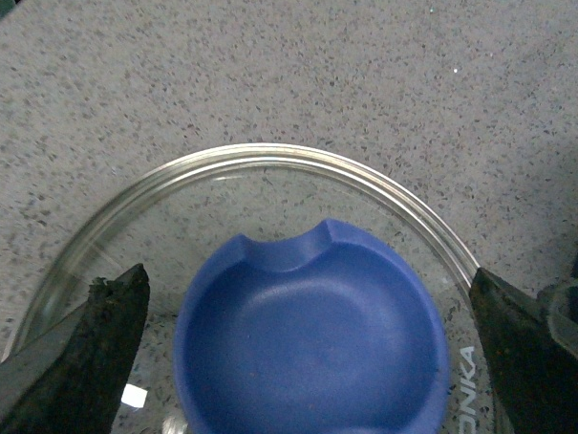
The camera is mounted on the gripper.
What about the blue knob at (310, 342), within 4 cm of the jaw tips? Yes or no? yes
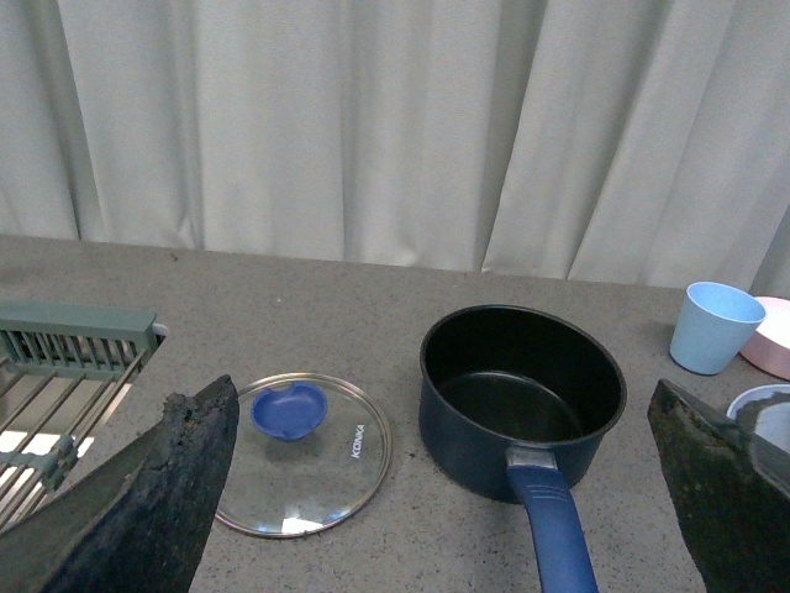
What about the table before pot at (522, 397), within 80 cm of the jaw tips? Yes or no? yes
